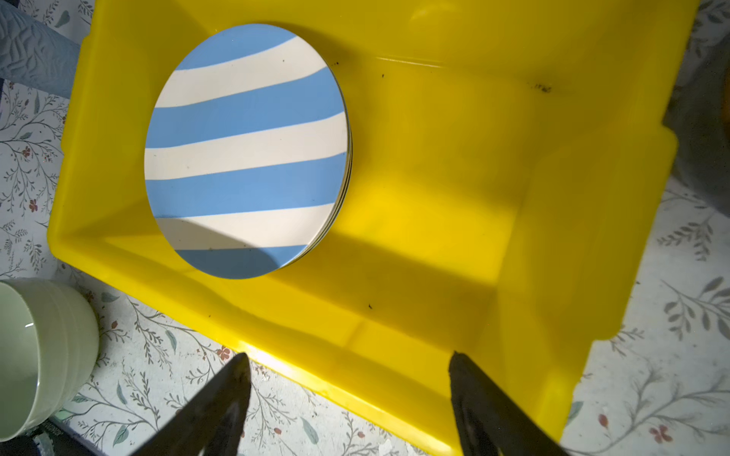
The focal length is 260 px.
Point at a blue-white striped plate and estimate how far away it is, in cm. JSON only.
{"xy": [247, 148], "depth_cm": 22.3}
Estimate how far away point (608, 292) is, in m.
0.110
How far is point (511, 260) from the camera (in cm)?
18.9
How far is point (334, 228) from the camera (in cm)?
24.1
